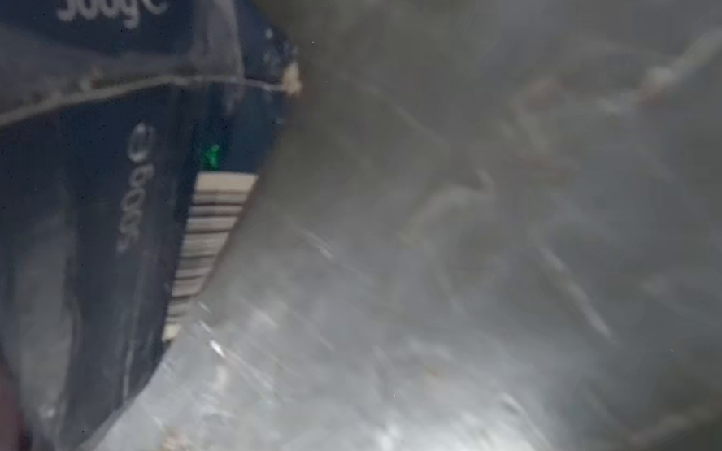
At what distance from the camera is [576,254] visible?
8.6cm

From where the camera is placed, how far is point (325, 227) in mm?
100

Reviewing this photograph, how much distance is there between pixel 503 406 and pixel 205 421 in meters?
0.066

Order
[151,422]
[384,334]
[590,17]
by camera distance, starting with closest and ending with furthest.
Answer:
[590,17]
[384,334]
[151,422]

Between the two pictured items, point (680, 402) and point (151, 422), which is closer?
point (680, 402)

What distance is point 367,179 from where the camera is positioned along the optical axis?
0.095 meters

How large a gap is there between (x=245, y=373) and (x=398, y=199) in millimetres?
50

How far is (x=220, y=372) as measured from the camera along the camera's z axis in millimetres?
118

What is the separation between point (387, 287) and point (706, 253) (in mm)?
41

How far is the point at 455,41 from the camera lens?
0.085 meters

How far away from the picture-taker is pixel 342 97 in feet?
0.305

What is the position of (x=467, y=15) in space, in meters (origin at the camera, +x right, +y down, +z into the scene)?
(0.013, -0.027, 0.084)

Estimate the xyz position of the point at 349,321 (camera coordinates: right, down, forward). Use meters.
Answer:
(-0.003, 0.017, 0.102)

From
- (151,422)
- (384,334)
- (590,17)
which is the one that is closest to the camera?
(590,17)

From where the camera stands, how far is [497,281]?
0.298 ft

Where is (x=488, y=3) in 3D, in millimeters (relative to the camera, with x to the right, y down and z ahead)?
(16, -28, 83)

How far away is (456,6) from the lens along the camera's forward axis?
8.4cm

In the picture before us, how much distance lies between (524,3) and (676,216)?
0.103ft

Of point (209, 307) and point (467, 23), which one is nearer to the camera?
point (467, 23)

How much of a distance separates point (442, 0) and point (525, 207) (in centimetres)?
3.0

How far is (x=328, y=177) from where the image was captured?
0.319ft

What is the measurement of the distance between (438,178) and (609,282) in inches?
1.01

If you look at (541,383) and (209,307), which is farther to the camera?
(209,307)
